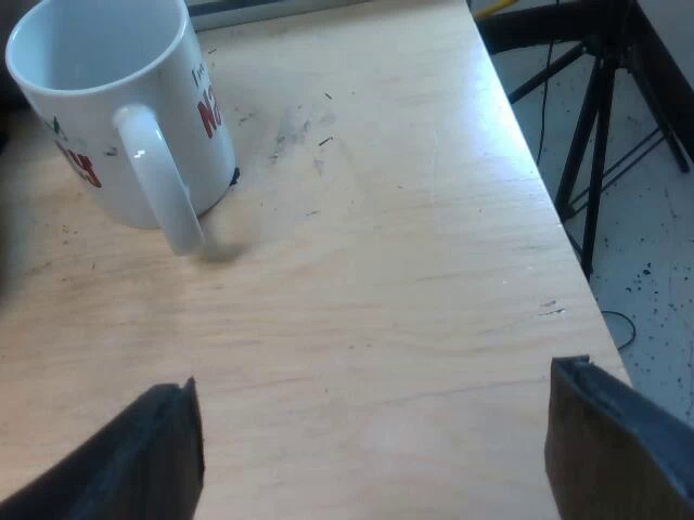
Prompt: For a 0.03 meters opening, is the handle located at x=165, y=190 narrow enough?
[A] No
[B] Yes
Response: B

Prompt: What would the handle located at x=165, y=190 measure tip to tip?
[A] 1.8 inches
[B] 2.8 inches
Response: B

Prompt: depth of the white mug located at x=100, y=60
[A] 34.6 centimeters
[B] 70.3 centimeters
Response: A

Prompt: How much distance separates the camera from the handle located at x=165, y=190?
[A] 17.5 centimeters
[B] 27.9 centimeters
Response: B

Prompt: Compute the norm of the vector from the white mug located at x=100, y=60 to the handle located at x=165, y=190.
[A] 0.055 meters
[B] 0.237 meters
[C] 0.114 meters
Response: C

